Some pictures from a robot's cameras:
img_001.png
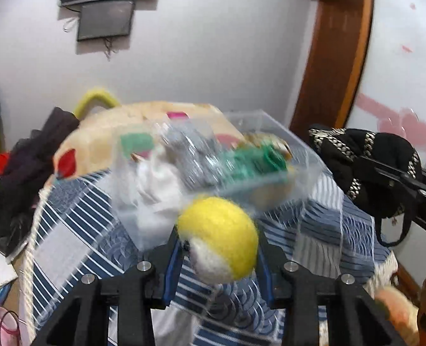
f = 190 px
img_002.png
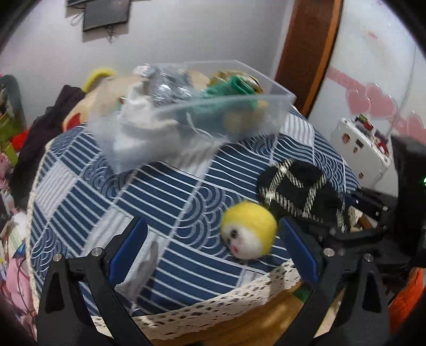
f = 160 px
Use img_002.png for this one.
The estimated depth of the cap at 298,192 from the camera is 0.5 ft.
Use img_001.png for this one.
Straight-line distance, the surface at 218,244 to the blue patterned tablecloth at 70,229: 0.7 ft.
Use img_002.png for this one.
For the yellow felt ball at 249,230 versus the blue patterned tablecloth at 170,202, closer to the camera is the yellow felt ball.
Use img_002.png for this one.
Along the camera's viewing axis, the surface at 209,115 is 0.5 ft out.
